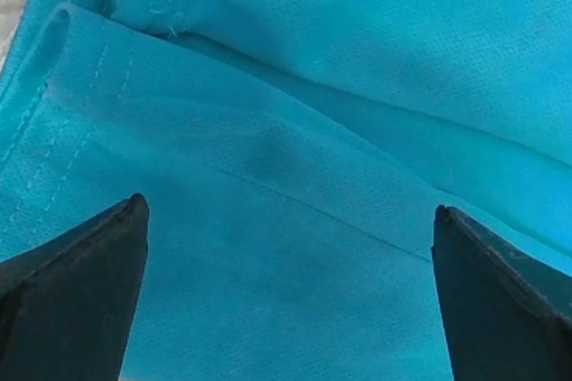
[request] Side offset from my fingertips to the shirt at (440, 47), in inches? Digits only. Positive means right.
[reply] 2
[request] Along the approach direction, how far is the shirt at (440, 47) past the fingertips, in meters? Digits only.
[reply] 0.06
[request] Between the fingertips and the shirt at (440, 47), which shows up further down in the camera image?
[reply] the fingertips
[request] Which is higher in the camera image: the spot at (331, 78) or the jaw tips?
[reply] the spot at (331, 78)
